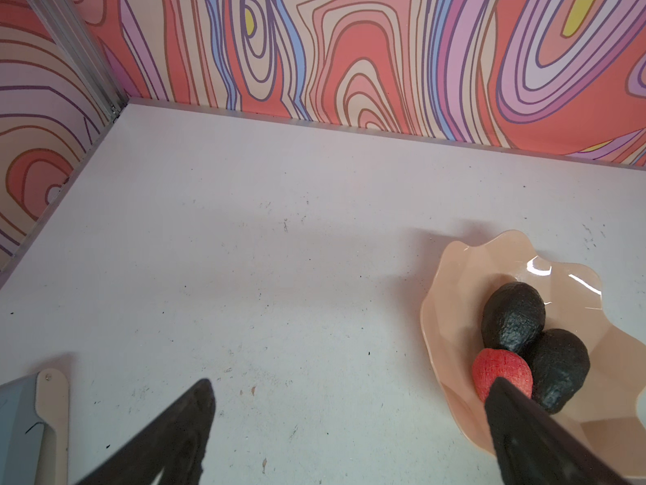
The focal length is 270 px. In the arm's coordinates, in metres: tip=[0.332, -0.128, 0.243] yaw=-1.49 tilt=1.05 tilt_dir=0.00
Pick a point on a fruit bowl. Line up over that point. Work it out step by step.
Fruit bowl: pixel (597, 415)
Going straight down, the gripper lands at: (313, 423)
Offset right in the picture ≈ 0.296 m
Offset up in the picture ≈ 0.002 m
Picture right, in the arm's axes = (cos(yaw), sin(yaw)) = (cos(-1.49), sin(-1.49)) = (0.081, -0.997)
Picture up, in the arm's axes = (-sin(yaw), cos(yaw)) = (0.997, 0.081)
Move = offset right * picture right + offset up * picture up = 0.296 * (0.081, -0.997) + 0.002 * (0.997, 0.081) = (0.026, -0.295) m
Goal = tip + move = (0.332, -0.128) + (0.026, -0.295) = (0.358, -0.423) m
Distance to move = sqrt(0.026^2 + (-0.295)^2) = 0.296 m
Lined up before moving (within 0.02 m)? 0.296 >= 0.02, so no
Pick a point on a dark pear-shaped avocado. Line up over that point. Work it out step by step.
Dark pear-shaped avocado: pixel (559, 361)
Going straight down, the gripper lands at: (313, 423)
Offset right in the picture ≈ 0.250 m
Offset up in the picture ≈ 0.047 m
Picture right, in the arm's axes = (cos(yaw), sin(yaw)) = (cos(-1.49), sin(-1.49)) = (0.081, -0.997)
Picture up, in the arm's axes = (-sin(yaw), cos(yaw)) = (0.997, 0.081)
Move = offset right * picture right + offset up * picture up = 0.250 * (0.081, -0.997) + 0.047 * (0.997, 0.081) = (0.067, -0.245) m
Goal = tip + move = (0.332, -0.128) + (0.067, -0.245) = (0.399, -0.373) m
Distance to move = sqrt(0.067^2 + (-0.245)^2) = 0.254 m
Lined up before moving (within 0.02 m)? 0.254 >= 0.02, so no
